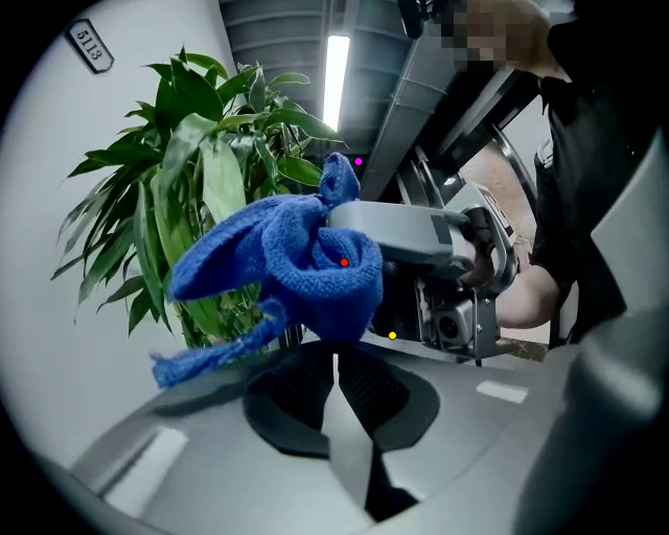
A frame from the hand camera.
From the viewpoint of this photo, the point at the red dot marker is 80 mm away.
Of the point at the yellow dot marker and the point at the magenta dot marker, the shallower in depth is the point at the yellow dot marker.
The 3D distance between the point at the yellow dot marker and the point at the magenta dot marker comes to 3184 mm.
